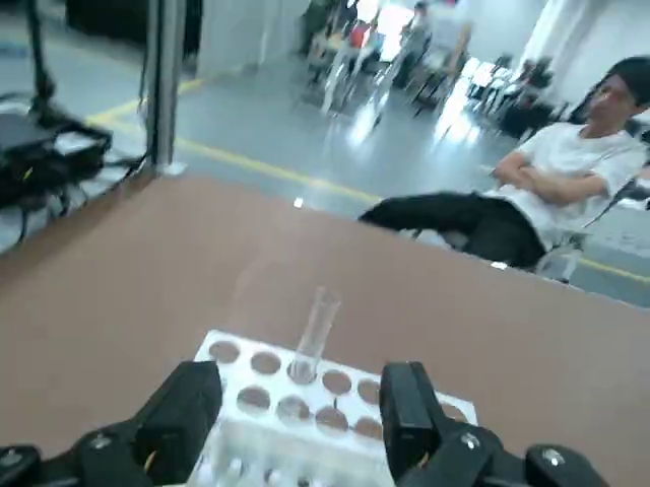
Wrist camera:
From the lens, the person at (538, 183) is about 151.2 cm away.
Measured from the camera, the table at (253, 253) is 58.5 cm away.
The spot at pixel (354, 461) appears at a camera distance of 27.8 cm.
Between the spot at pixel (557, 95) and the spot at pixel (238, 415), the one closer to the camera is the spot at pixel (238, 415).
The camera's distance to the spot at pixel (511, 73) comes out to 597.4 cm.
